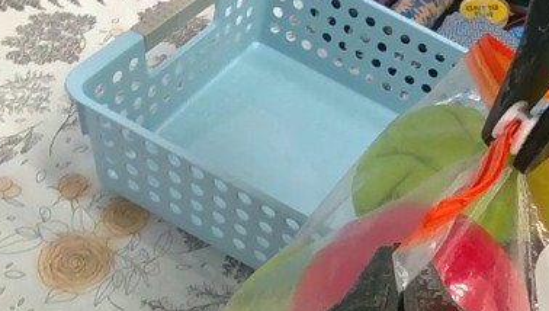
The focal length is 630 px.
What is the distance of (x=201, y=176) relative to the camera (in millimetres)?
352

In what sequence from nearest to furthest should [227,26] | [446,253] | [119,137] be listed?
[446,253], [119,137], [227,26]

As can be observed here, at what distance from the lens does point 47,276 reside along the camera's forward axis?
1.256 ft

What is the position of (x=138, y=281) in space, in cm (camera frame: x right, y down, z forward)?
(-7.7, 7.4, 38.7)

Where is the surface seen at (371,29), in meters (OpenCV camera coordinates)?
(0.074, -0.095, 0.472)

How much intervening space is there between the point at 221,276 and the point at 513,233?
23.6cm

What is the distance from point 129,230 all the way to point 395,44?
23.1 centimetres

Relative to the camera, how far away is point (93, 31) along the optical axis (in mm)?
526

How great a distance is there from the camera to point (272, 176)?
452 millimetres

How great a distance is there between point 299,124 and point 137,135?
0.161 m

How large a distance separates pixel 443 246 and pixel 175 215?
25.2 cm

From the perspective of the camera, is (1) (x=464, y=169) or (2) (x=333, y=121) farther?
(2) (x=333, y=121)

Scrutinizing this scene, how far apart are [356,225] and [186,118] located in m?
0.285

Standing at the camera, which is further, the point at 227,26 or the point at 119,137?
the point at 227,26

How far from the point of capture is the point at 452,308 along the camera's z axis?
0.101 metres

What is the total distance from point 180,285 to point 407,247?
0.258m

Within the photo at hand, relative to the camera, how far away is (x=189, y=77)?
47.5cm

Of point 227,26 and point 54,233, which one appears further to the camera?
point 227,26

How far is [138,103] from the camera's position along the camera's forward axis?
432mm

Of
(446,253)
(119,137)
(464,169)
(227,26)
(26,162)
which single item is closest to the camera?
(446,253)

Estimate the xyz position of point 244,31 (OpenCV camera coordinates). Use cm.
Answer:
(-2.1, -9.8, 51.4)

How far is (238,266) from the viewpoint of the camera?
15.79 inches

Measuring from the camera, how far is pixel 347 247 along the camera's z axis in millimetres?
197
